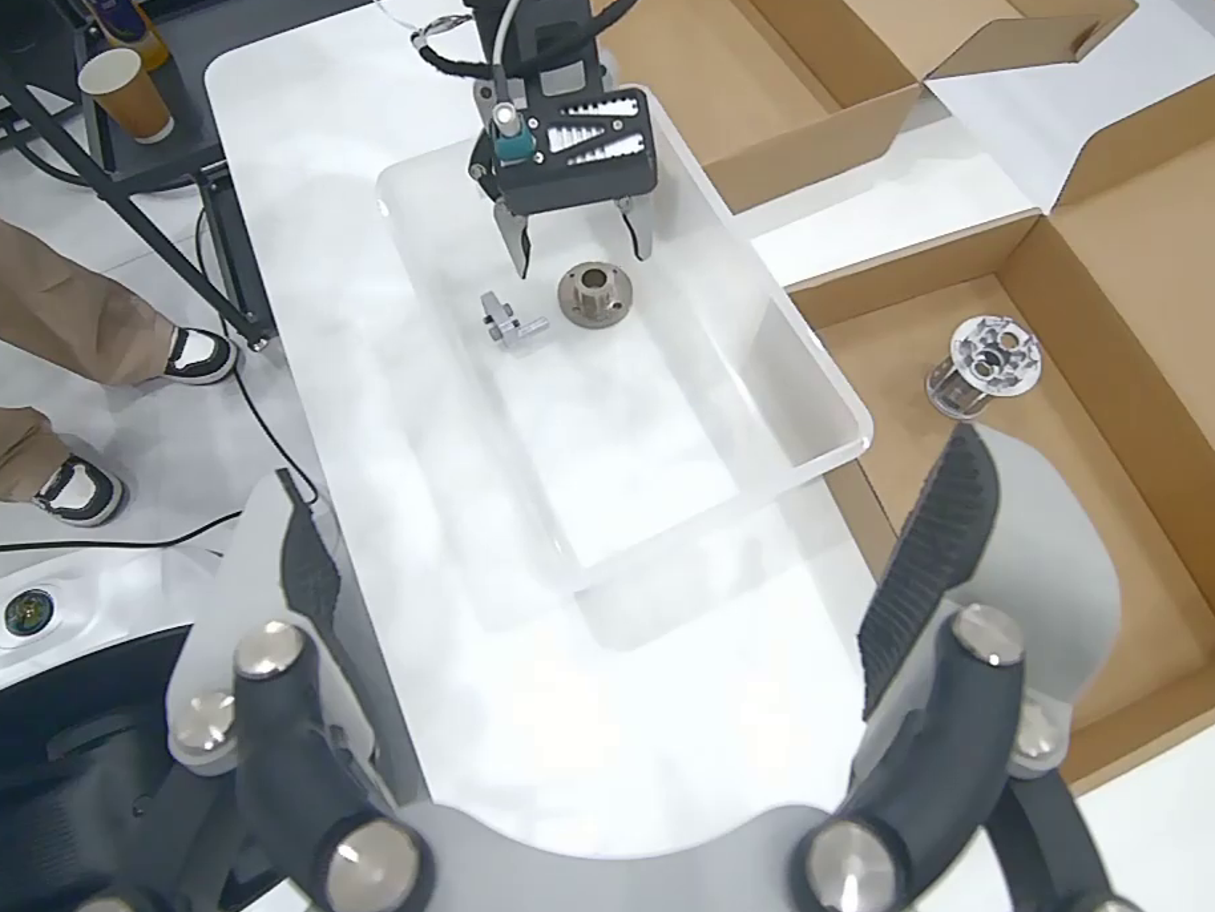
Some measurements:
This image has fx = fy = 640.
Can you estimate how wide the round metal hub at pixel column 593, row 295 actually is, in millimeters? around 53 millimeters
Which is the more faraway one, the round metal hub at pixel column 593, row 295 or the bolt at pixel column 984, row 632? the round metal hub
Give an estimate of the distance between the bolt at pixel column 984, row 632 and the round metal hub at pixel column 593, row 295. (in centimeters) around 40.6 centimeters
